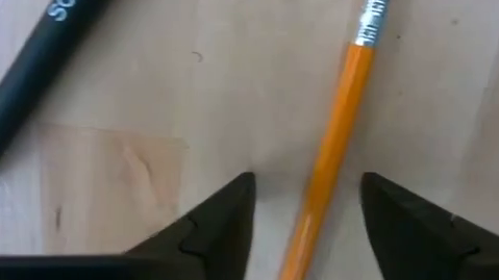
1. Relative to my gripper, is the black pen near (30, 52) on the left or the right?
Left
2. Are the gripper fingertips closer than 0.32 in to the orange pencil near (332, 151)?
Nope
